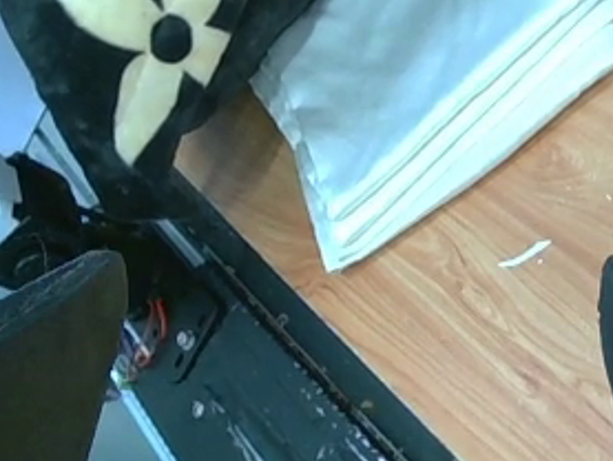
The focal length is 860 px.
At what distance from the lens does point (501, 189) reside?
47.9 cm

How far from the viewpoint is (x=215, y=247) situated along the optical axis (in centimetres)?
66.6

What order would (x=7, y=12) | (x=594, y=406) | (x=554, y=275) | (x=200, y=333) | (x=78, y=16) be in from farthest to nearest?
(x=200, y=333) > (x=7, y=12) > (x=78, y=16) > (x=554, y=275) > (x=594, y=406)

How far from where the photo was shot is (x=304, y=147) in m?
0.567

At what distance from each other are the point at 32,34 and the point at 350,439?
1.049 feet

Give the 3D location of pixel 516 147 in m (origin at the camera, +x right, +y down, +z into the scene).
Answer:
(0.117, -0.046, 0.470)

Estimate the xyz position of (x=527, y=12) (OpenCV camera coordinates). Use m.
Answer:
(0.124, -0.122, 0.467)

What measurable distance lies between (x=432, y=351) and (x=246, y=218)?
0.668 feet

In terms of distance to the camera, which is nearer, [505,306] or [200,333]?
[505,306]

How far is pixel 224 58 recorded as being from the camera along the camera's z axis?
53.7 centimetres

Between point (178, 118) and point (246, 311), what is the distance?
0.498 feet

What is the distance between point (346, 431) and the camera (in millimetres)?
523

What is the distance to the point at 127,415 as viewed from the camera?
68.2 centimetres

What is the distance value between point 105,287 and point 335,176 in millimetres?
401

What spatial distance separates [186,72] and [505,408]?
10.68 inches

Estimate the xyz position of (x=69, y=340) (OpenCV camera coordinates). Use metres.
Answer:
(-0.034, 0.016, 0.129)

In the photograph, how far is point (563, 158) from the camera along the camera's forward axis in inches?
17.84

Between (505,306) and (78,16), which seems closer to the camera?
(505,306)

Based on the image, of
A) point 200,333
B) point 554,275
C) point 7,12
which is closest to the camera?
point 554,275

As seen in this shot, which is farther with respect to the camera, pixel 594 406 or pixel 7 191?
pixel 7 191

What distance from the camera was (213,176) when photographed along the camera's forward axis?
26.81 inches

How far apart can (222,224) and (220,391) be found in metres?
0.127

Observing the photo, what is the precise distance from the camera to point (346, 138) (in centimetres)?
54.7
